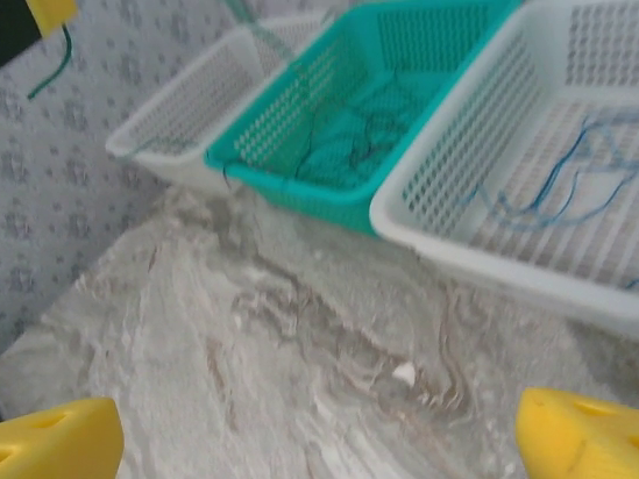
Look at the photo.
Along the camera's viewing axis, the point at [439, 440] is 34.3 centimetres out.
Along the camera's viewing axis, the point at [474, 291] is 41.2 centimetres out.
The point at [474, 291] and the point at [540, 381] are 9.7 centimetres apart.
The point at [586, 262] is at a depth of 38.2 centimetres.
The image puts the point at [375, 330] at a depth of 42.6 centimetres.
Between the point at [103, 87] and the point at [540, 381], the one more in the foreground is the point at [540, 381].
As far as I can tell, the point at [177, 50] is 77.4 centimetres from the camera.
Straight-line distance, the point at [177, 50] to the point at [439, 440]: 72.4 centimetres.
